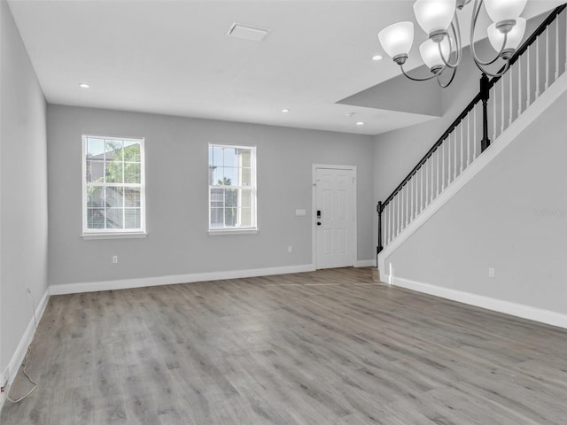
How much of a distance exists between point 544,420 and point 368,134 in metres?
6.27

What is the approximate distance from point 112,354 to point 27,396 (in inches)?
29.5

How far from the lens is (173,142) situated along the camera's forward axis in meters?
6.16

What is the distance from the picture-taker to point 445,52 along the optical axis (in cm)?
300

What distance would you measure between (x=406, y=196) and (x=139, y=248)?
4317mm

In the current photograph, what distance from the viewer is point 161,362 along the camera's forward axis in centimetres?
302

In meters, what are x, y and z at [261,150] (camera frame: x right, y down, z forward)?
(-0.39, -1.11, 6.84)

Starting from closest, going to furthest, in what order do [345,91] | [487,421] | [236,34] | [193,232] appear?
[487,421] < [236,34] < [345,91] < [193,232]

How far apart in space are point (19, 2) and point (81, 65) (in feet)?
4.02

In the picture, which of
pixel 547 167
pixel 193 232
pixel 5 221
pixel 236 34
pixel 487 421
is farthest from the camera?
pixel 193 232

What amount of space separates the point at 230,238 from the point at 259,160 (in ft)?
4.82

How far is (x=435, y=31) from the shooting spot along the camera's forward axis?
7.72ft

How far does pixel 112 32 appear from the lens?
10.5 feet

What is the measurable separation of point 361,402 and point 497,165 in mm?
3394

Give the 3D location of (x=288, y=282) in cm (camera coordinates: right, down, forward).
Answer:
(8, 114, 622)

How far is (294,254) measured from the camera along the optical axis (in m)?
7.20

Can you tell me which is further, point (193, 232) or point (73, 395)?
point (193, 232)

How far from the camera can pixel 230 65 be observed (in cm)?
398

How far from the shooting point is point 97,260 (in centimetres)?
569

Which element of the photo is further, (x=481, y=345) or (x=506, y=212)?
(x=506, y=212)

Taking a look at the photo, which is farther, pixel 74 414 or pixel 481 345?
pixel 481 345

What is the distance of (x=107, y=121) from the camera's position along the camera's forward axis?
5754 mm

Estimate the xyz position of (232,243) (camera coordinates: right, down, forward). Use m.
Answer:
(-0.88, 0.53, 6.61)
